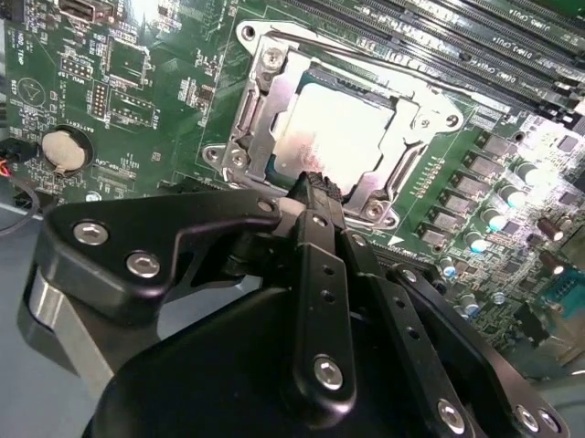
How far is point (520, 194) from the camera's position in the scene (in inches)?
6.51

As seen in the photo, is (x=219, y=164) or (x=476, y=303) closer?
(x=219, y=164)

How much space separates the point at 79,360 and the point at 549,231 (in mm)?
198

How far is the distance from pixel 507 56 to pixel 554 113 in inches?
1.17

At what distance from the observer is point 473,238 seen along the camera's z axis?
18.1cm

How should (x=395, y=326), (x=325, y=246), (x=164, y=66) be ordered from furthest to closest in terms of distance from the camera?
1. (x=164, y=66)
2. (x=325, y=246)
3. (x=395, y=326)

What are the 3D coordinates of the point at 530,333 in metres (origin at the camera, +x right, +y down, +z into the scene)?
(0.133, 0.064, 0.198)

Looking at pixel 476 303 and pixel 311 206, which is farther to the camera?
pixel 476 303

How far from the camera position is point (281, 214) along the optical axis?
0.11 meters

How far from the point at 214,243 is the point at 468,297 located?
0.538ft

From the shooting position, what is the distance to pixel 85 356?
6.5 cm

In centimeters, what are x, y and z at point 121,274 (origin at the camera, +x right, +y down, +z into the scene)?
(-3.1, 1.0, 6.5)

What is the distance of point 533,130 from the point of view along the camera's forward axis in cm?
15.8

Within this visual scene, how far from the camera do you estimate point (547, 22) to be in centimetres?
13.6

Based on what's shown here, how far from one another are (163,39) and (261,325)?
12.8cm

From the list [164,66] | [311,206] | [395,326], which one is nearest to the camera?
[395,326]

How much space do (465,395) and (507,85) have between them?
12.3 centimetres

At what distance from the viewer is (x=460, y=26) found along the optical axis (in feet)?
0.45

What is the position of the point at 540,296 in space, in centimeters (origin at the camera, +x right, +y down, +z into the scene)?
(14.2, 4.5, 20.4)

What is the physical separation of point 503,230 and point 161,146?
0.573 feet

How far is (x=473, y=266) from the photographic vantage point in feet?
0.65

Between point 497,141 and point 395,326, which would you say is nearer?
point 395,326

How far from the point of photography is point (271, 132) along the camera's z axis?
158 millimetres
